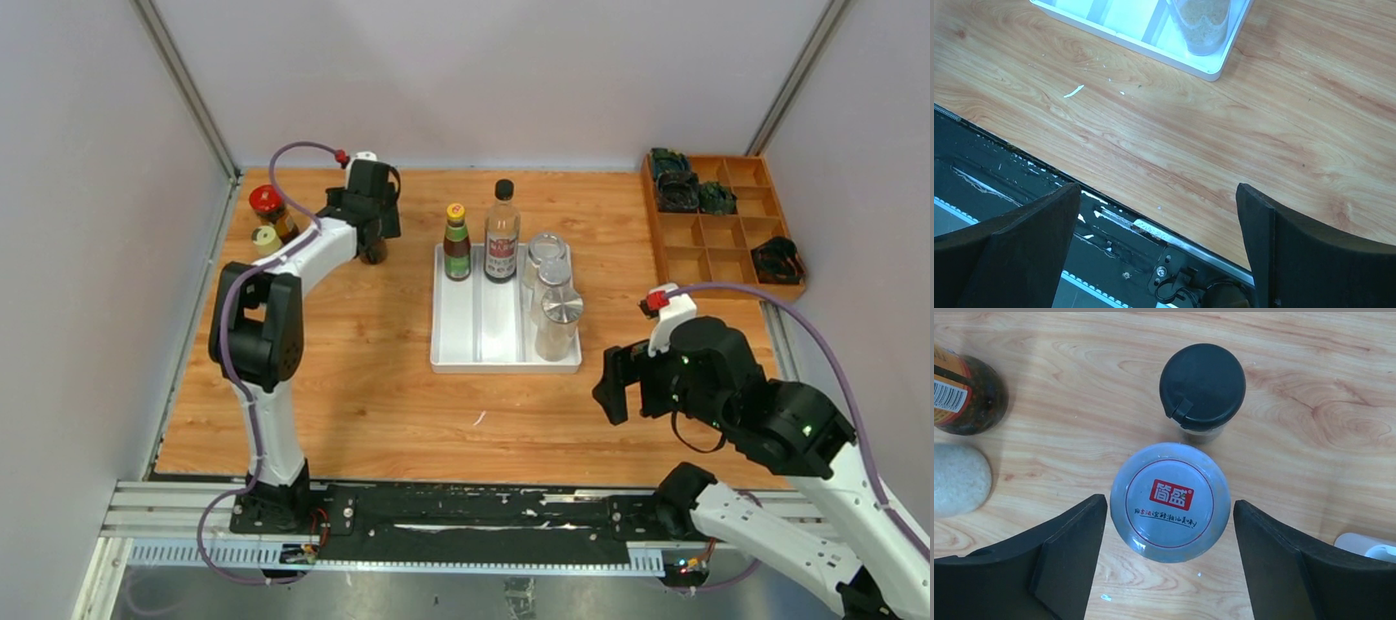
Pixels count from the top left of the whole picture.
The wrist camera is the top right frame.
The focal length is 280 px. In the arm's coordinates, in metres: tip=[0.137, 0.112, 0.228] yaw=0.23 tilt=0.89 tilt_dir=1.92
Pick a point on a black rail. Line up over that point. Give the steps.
Black rail: at (995, 173)
Going straight down, the gripper lands at: (1188, 170)
Error right in the image ≈ -0.290 m
Error up in the image ≈ -0.007 m
Image right, in the arm's axes = (cos(yaw), sin(yaw)) = (cos(0.23), sin(0.23)) = (0.974, 0.228)
Image up, in the arm's axes = (-sin(yaw), cos(yaw)) = (-0.228, 0.974)
Move = error right * image right + error up * image up = -0.290 * (0.974, 0.228) + (-0.007) * (-0.228, 0.974) = (-0.281, -0.073) m
Target = tip + move = (0.137, 0.112) + (-0.281, -0.073) = (-0.144, 0.039) m
Length of the move = sqrt((-0.281)^2 + (-0.073)^2) = 0.290 m
Lined up to begin with (within 0.02 m)? 0.290 >= 0.02, so no
